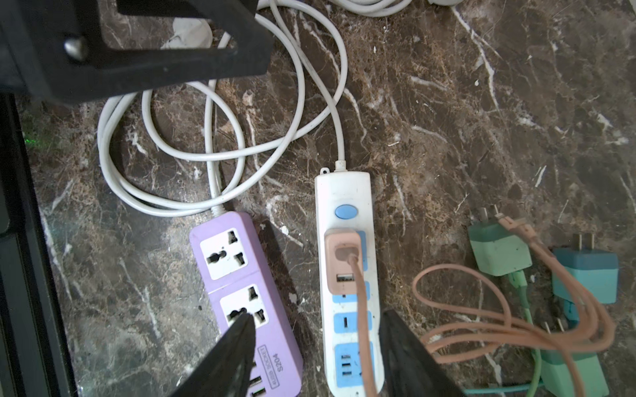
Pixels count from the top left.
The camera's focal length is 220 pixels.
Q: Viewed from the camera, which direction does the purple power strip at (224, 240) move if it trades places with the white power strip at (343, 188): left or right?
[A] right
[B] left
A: [A]
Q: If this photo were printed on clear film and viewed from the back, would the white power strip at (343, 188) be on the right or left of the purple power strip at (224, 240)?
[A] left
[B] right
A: [A]
